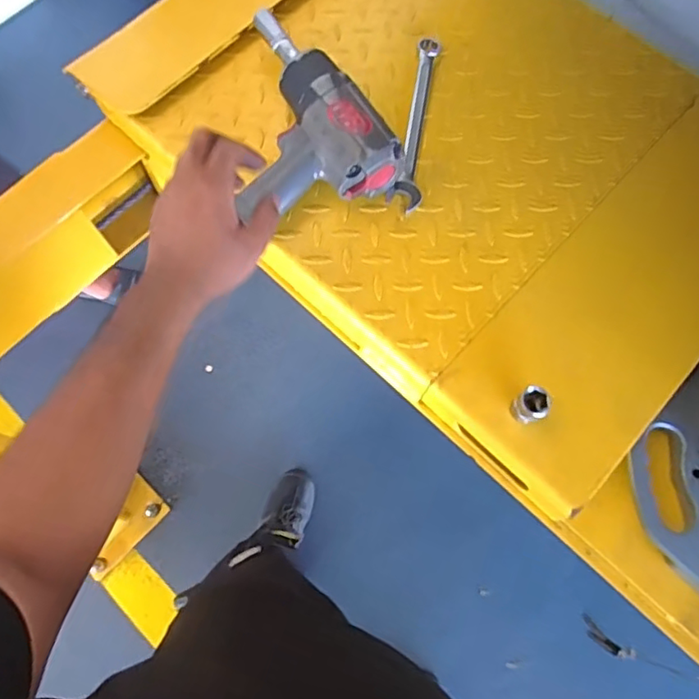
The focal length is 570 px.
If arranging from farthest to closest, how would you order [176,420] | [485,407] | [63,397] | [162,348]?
[176,420], [485,407], [162,348], [63,397]

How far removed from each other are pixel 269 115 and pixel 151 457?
1.066 metres

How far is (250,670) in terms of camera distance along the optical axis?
0.596 meters

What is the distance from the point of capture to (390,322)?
566 millimetres

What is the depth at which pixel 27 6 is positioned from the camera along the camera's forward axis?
2170 mm

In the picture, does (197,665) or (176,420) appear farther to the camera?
(176,420)

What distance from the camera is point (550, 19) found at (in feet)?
2.348

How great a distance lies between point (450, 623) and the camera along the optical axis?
1.467 meters

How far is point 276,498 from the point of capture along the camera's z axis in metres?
1.376

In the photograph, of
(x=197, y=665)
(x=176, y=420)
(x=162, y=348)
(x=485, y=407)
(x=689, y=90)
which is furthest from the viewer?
(x=176, y=420)

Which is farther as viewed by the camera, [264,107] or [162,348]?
[264,107]

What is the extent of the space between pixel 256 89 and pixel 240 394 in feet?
3.255

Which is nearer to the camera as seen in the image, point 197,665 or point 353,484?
point 197,665

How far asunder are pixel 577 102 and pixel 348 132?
0.294 m

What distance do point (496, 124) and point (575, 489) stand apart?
15.81 inches

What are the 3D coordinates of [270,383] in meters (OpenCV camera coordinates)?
(-0.214, 0.092, 1.542)

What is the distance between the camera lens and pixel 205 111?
651 mm

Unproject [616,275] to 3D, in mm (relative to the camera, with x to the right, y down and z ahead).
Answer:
(275, -77, 601)

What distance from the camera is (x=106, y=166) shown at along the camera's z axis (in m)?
0.721

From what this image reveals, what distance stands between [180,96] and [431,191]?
311 millimetres

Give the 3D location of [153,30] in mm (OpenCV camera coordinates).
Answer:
(-249, -406, 715)

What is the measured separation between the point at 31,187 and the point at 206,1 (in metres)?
0.336

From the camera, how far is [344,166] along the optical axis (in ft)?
1.844
